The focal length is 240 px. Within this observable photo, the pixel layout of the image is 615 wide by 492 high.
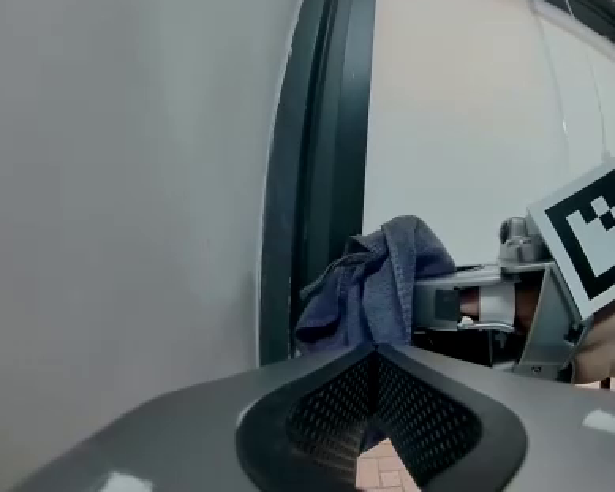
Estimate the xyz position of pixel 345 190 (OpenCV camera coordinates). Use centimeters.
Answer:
(3.9, -5.9, 24.7)

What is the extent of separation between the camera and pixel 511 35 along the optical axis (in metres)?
0.26

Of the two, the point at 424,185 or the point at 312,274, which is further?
the point at 424,185

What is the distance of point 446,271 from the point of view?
144mm

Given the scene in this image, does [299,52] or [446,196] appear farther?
[446,196]

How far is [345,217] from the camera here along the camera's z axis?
0.815ft

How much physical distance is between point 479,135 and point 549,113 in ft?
0.62

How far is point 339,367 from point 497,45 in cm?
57.4

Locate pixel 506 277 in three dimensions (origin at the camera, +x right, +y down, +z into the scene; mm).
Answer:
(110, 20, 103)

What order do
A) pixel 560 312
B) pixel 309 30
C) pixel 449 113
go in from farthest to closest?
pixel 449 113 → pixel 309 30 → pixel 560 312

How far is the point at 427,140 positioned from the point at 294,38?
0.23 metres

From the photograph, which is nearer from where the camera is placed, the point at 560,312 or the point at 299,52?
the point at 560,312

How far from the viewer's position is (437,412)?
6.2 cm

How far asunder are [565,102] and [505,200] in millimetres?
293

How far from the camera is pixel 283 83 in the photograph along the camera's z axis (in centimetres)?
24.0

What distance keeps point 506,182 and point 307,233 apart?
331mm

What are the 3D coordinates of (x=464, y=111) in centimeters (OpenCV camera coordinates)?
(24.1, -22.1, 29.4)

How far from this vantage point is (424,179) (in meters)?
0.31

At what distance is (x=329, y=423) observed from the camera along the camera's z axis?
0.253 ft

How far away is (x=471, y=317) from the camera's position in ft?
0.40

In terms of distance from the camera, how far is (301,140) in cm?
24.0

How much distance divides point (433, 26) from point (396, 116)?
0.22 meters

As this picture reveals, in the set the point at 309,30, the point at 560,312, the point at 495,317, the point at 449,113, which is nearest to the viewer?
the point at 560,312
